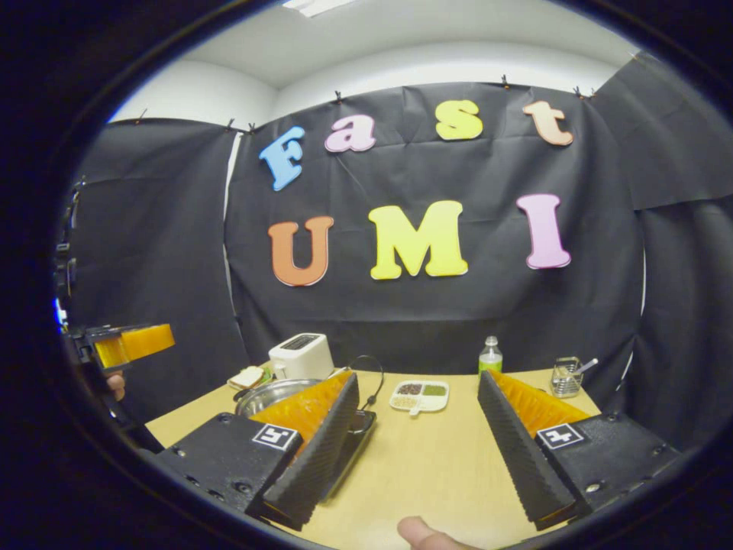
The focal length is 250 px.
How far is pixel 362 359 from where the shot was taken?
3.066ft

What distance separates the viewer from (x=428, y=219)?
2.812 feet

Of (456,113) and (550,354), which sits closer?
(550,354)

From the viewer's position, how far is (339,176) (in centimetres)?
96.7

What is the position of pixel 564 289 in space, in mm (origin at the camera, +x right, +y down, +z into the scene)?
(698, 54, 661)

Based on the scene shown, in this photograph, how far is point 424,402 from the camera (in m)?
0.556

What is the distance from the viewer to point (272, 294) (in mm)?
1040

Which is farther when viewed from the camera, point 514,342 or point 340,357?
point 340,357

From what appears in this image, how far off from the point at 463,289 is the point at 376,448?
64.0 cm

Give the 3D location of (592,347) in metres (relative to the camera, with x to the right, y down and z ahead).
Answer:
(0.865, 0.330, 0.607)

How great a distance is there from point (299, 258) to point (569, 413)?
3.360 ft

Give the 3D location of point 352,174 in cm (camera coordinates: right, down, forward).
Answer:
(-7.6, -47.3, 95.0)

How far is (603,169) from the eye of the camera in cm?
52.7

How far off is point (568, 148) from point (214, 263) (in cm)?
160.4

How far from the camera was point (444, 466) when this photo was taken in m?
0.317

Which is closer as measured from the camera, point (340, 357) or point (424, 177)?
point (424, 177)

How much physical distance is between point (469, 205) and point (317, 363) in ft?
2.659

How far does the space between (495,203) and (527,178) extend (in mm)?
181

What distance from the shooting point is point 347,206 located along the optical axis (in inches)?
37.59

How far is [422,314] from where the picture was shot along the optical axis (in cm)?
86.0

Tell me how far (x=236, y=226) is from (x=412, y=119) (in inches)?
38.92
